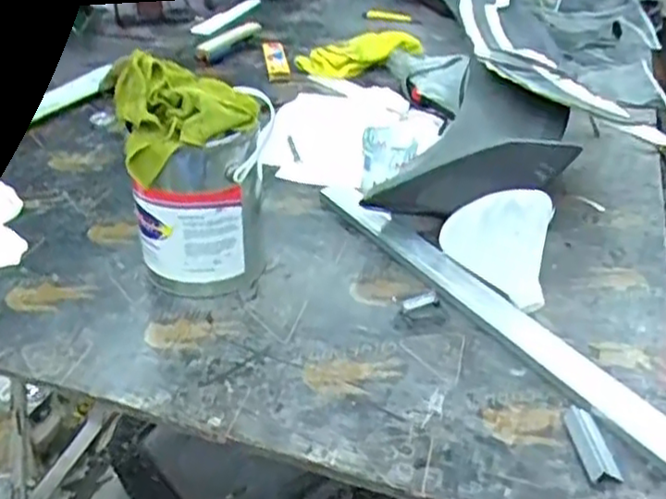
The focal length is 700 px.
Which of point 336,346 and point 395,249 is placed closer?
point 336,346

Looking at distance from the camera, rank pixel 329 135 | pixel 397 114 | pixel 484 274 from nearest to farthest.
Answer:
pixel 484 274 < pixel 329 135 < pixel 397 114

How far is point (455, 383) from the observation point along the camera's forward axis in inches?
30.31

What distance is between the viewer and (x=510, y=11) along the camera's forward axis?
2.170 m

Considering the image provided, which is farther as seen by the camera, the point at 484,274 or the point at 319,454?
the point at 484,274

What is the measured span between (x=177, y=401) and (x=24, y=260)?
374 mm

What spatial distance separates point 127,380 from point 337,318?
0.263 metres

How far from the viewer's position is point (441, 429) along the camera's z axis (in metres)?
0.716

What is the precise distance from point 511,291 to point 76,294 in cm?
58.7

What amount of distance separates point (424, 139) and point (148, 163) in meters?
0.744

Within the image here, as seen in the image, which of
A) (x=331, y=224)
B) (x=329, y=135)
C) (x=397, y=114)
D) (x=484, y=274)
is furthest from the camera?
(x=397, y=114)

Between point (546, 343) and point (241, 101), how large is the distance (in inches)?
18.58

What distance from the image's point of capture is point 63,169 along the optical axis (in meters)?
1.209

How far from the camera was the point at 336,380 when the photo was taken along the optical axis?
0.778m

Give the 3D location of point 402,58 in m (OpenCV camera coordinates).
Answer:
(0.170, -0.464, 1.708)

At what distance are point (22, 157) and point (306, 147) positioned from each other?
0.511 meters

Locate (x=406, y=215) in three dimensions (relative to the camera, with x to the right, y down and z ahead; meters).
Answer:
(0.108, -0.050, 1.033)

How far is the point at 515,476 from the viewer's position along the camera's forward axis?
0.670 metres

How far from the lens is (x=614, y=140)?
1.257 metres

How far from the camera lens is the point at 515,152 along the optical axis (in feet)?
3.164

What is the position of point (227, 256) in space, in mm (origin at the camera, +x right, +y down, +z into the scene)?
(-134, 9, 891)

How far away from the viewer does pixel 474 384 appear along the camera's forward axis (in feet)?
2.522
